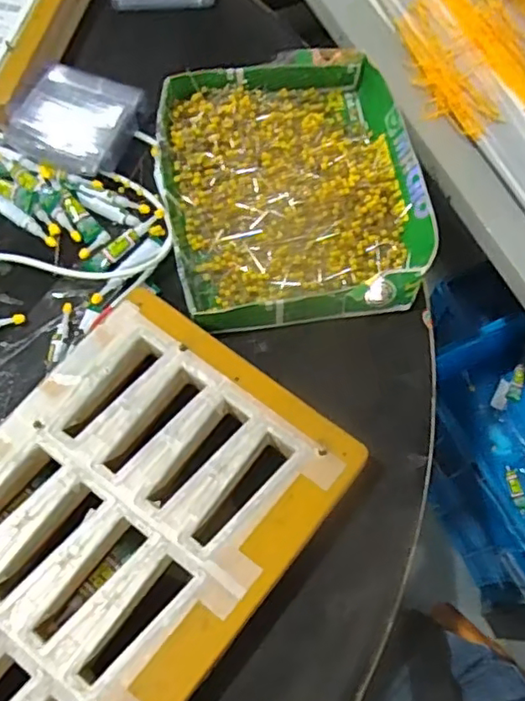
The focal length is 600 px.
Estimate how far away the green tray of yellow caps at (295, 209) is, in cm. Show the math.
Endpoints: (157, 191), (428, 191)
Real size ≈ 24.3 cm
Size in pixels = 428 - 157 = 271 px
Depth = focal length · real size / size in pixels = 600 · 24.3 / 271 = 53.8 cm
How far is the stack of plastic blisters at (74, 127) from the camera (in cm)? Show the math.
Endpoints: (17, 105), (131, 140)
Real size ≈ 11.2 cm
Size in pixels = √((131 - 17)² + (140 - 105)²) = 119 px
Depth = focal length · real size / size in pixels = 600 · 11.2 / 119 = 56.5 cm
